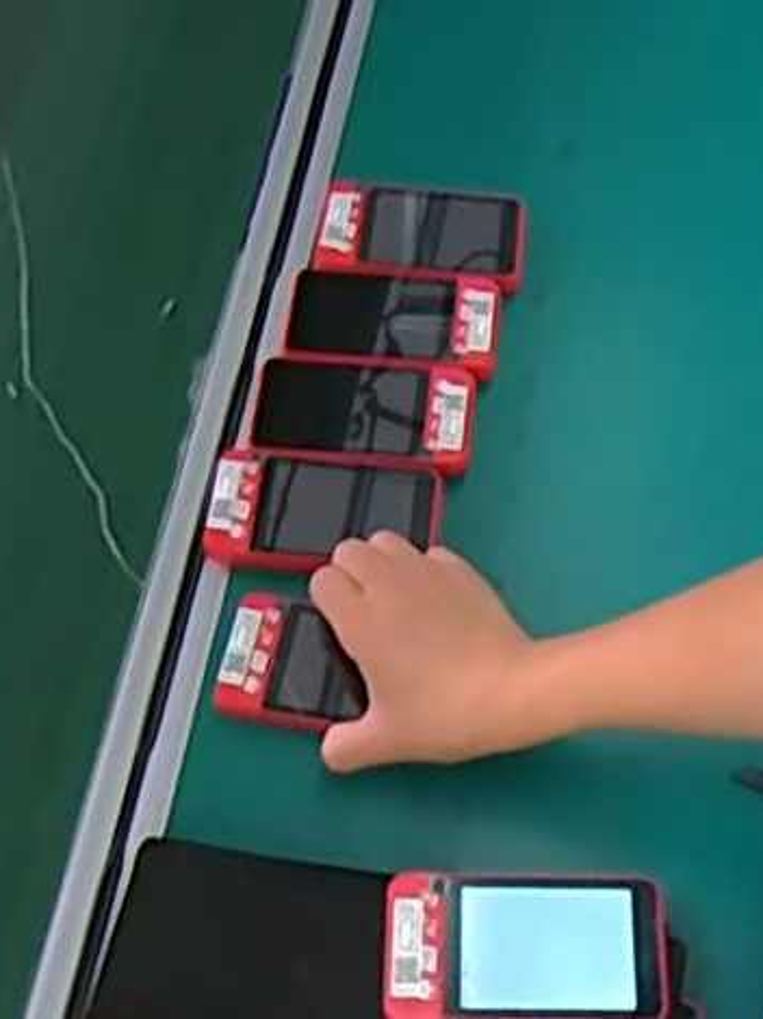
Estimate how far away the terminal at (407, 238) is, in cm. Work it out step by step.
Edge pixels: (319, 217), (525, 248)
Real span ≈ 12.3 cm
Apparent span = sqrt((525 - 319)^2 + (248 - 217)^2) = 208 px
Focal length ≈ 1320 px
Depth = focal length * real span / apparent span = 1320 * 12.3 / 208 = 78.1 cm
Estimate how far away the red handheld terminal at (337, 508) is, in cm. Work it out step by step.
Edge pixels: (206, 508), (438, 532)
Real span ≈ 12.5 cm
Apparent span = sqrt((438 - 206)^2 + (532 - 508)^2) = 233 px
Depth = focal length * real span / apparent span = 1320 * 12.5 / 233 = 70.8 cm
